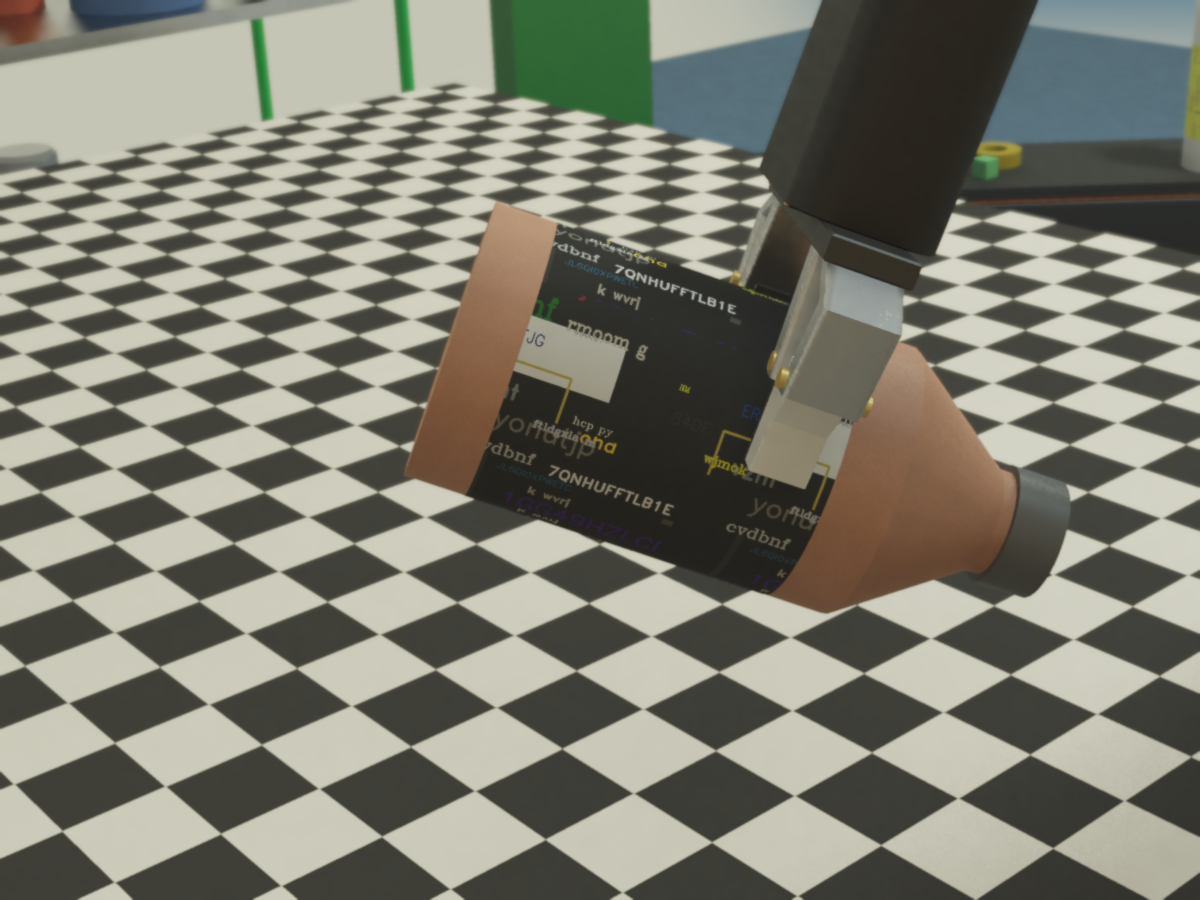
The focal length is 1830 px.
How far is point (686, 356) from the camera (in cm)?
40.4
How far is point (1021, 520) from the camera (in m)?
0.431
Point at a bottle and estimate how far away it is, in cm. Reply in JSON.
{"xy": [668, 419], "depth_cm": 40.2}
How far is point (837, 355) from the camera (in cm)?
36.8
